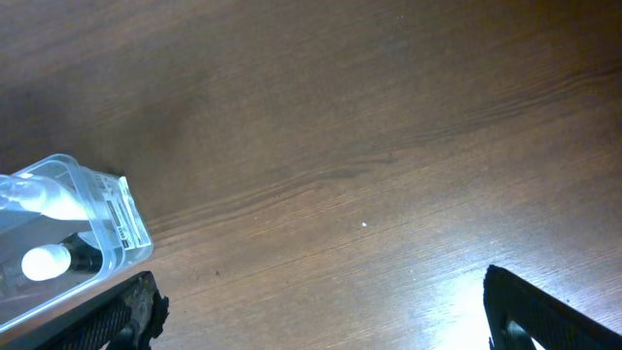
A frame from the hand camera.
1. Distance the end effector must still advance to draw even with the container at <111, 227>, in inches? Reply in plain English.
Along the tool axis, the container at <111, 227> sits beyond the tool tip by 7.8 in.
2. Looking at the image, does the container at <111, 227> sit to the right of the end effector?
no
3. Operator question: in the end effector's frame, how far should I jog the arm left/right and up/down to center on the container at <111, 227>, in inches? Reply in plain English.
In the gripper frame, pointing the fingers straight at the container at <111, 227> calls for a shift of 8.1 in left and 4.5 in down.
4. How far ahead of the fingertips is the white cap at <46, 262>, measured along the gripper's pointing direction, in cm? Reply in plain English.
Depth-wise, along the approach, the white cap at <46, 262> lies in front of the fingers by 14.9 cm.
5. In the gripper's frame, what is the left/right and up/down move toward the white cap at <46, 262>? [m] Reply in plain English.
In gripper coordinates, pointing the fingers straight at the white cap at <46, 262> calls for a shift of 0.237 m left and 0.118 m down.
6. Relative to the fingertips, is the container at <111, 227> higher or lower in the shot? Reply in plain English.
In the shot, the container at <111, 227> appears higher than the fingertips.
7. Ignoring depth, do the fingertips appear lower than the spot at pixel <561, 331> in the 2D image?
No.
